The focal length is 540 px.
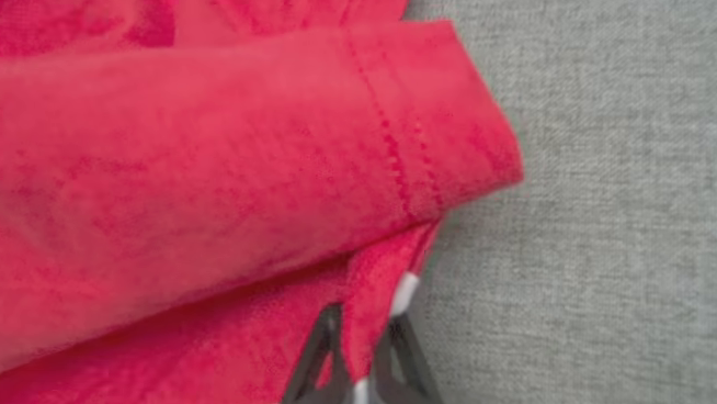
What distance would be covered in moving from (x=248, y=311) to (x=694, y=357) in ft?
0.262

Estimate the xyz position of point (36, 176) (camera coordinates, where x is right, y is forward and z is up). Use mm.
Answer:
(-54, 90, 4)

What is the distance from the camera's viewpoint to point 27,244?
10.0cm

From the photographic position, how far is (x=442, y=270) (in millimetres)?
106

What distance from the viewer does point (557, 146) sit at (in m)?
0.110

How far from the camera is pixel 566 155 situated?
0.108 meters

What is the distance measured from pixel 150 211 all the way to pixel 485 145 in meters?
0.055

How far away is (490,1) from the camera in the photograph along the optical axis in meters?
0.129

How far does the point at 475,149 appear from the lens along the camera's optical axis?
85mm

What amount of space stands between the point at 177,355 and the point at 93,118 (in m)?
0.051

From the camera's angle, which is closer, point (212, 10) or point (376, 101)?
point (376, 101)

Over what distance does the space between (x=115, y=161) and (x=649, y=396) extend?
9.5cm

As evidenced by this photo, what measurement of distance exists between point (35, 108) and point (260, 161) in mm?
42

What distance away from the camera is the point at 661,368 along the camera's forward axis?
89 mm

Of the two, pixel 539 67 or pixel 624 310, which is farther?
pixel 539 67

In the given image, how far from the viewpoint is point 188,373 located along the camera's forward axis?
11.0cm

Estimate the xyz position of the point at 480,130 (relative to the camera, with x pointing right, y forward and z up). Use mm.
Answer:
(19, 85, 11)

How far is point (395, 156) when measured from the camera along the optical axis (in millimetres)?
85

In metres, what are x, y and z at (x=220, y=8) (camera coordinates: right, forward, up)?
(-0.035, 0.138, 0.048)

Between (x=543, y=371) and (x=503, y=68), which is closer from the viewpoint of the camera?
(x=543, y=371)
